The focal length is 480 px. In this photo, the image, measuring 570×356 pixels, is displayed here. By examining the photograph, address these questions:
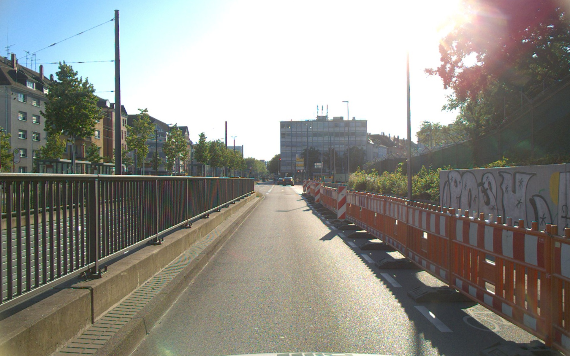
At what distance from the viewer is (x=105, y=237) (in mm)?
5246

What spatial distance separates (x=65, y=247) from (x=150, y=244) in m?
3.07

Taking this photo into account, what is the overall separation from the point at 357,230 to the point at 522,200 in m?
5.23

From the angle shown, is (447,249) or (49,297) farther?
(447,249)

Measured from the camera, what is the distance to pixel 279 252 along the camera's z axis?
383 inches

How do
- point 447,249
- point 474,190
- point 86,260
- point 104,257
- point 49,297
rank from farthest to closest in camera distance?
point 474,190, point 447,249, point 104,257, point 86,260, point 49,297

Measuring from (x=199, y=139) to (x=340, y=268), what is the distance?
140ft

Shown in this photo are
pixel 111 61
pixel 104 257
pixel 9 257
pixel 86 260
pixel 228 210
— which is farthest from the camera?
pixel 111 61

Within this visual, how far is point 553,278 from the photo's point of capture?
4.09 meters

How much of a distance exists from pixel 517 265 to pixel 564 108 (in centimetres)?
854

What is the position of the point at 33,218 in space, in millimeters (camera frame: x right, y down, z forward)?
(-1992, 323, 3732)

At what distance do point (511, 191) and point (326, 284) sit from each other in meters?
5.73

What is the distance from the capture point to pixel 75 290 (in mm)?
4249

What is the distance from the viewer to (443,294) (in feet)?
19.9

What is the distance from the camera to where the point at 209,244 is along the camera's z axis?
31.9 ft

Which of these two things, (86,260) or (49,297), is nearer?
(49,297)

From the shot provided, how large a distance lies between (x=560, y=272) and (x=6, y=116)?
82319mm

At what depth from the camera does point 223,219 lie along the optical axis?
14516 mm

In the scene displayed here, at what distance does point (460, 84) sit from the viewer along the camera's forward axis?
39.6 meters

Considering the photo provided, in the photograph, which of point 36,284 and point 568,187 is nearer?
point 36,284

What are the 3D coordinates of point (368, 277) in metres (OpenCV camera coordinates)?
(1.21, 1.51, 7.40)

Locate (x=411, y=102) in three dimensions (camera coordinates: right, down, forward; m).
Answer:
(4.68, -2.67, 18.47)

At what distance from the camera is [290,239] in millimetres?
11765
